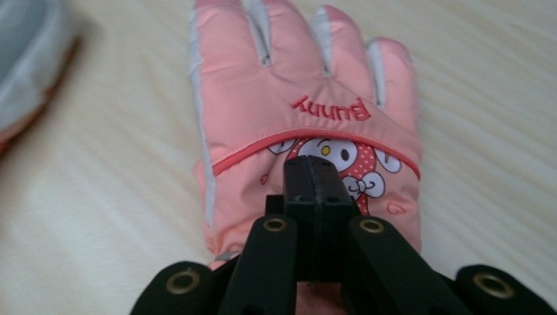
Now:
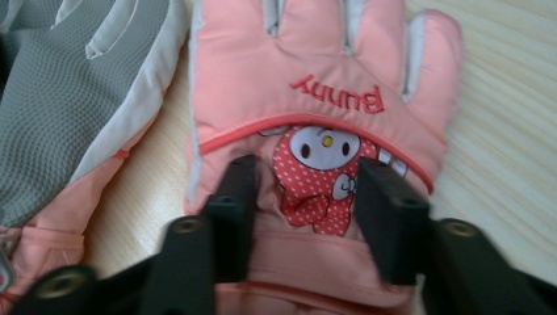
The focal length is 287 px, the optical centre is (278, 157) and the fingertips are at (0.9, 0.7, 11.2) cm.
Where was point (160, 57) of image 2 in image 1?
[38, 59]
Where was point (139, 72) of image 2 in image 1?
[10, 73]
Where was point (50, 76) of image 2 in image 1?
out of view
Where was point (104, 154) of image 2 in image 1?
out of view
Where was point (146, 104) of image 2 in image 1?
[20, 102]
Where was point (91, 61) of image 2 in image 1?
out of view
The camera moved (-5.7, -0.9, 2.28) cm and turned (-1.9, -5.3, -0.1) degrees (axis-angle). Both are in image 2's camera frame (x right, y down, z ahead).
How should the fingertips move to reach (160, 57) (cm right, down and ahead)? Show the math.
Same point in image 1: (38, 59)
Lens distortion: small
Without the rotation = (38, 59) rotated by (1.9, 5.3, 0.1) degrees = (78, 55)
Parallax in x = 78 - 160 = -82 px
Pixels from centre = 78 - 278 = -200 px
Depth = (focal length · move right - pixels from centre · move ahead) / parallax = (287 · (-5.7) - (-200) · 2.28) / (-82) = (-1635.9 - (-456)) / (-82) = -1179.9 / (-82) = 14.4 cm
Right of the camera = (x - centre x) · depth / focal length = (160 - 278) · 14.4 / 287 = -5.9 cm
Down from the camera = (y - centre y) · depth / focal length = (57 - 157) · 14.4 / 287 = -5.0 cm
From the fingertips = (right, down, depth) - fingertips = (-5.9, -5.0, 14.4) - (0.9, 0.7, 11.2) = (-6.8, -5.7, 3.2) cm
If I closed now, would that point be between the fingertips? no
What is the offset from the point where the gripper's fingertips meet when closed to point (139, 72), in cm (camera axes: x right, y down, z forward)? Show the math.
Same point in image 1: (10, 73)
Lens distortion: small
Without the rotation = (10, 73) rotated by (1.9, 5.3, 0.1) degrees = (54, 69)
Parallax in x = 54 - 139 = -85 px
Pixels from centre = 54 - 278 = -224 px
Depth = (focal length · move right - pixels from centre · move ahead) / parallax = (287 · (-5.7) - (-224) · 2.28) / (-85) = (-1635.9 - (-510.72)) / (-85) = -1125.18 / (-85) = 13.2 cm
Right of the camera = (x - centre x) · depth / focal length = (139 - 278) · 13.2 / 287 = -6.4 cm
Down from the camera = (y - centre y) · depth / focal length = (72 - 157) · 13.2 / 287 = -3.9 cm
From the fingertips = (right, down, depth) - fingertips = (-6.4, -3.9, 13.2) - (0.9, 0.7, 11.2) = (-7.3, -4.6, 2.0) cm
If I closed now, would that point be between the fingertips? no
